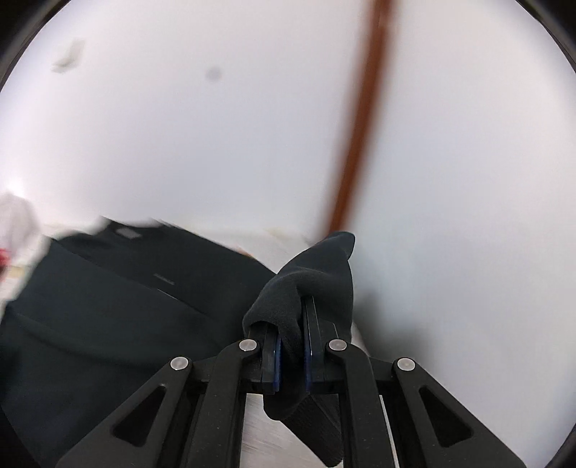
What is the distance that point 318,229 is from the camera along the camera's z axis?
58.1cm

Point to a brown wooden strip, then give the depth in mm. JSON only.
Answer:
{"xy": [364, 119], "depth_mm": 420}

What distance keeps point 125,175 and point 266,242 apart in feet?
1.269

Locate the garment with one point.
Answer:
(108, 306)

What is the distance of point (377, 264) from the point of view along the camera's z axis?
1.388 ft

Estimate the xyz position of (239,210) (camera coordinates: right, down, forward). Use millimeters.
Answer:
(-124, -82, 507)

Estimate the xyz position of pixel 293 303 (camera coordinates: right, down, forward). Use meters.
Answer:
(0.000, 0.026, 0.099)

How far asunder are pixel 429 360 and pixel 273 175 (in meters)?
0.471

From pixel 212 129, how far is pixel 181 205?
18.5 cm

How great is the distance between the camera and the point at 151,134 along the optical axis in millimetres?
360

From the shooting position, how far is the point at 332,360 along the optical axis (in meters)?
0.069

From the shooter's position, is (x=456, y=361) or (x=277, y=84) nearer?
(x=456, y=361)

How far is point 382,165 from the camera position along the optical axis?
400 mm

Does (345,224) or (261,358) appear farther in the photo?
(345,224)

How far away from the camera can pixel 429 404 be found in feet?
0.153

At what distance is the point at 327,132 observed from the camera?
0.440 m

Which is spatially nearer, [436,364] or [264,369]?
[264,369]

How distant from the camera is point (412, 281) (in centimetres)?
33.1

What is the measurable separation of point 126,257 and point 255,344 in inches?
17.77
